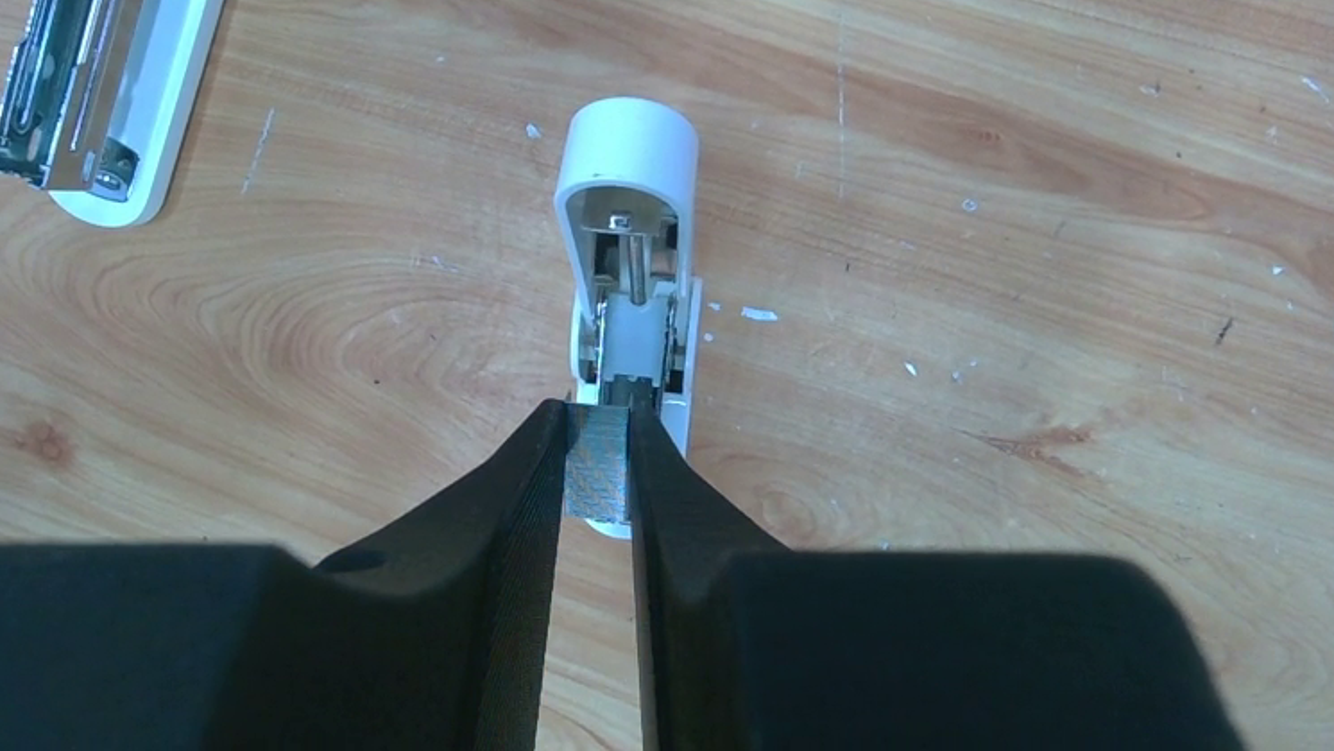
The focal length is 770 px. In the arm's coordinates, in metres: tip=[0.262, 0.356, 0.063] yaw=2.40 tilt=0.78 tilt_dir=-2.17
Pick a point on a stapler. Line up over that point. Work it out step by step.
Stapler: at (110, 56)
Where the gripper would land: (596, 417)
Gap right in the image ≈ -0.113 m
Gap up in the image ≈ 0.075 m
Image right, in the arm's axes = (cos(yaw), sin(yaw)) = (cos(2.40), sin(2.40)) = (-0.737, 0.675)
Image up, in the arm's axes = (-sin(yaw), cos(yaw)) = (-0.675, -0.737)
Move = gap right * image right + gap up * image up = -0.113 * (-0.737, 0.675) + 0.075 * (-0.675, -0.737) = (0.033, -0.132) m
Target = tip + move = (0.262, 0.356) + (0.033, -0.132) = (0.295, 0.224) m
Distance to move = sqrt(0.033^2 + (-0.132)^2) = 0.136 m
Lined up before moving (within 0.02 m)? 0.136 >= 0.02, so no
